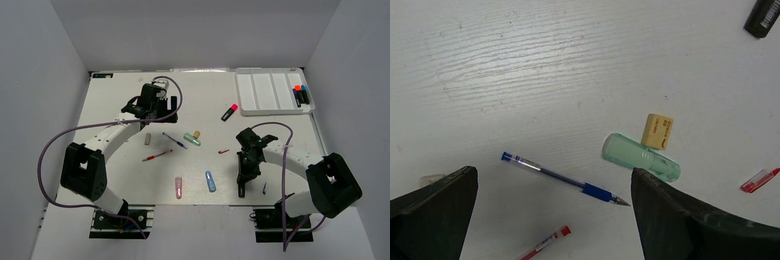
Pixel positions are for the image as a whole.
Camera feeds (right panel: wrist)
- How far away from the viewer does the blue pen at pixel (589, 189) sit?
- 277 mm
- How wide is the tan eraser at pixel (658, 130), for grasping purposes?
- 25 mm
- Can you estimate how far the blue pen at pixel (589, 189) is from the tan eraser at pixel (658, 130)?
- 88 mm
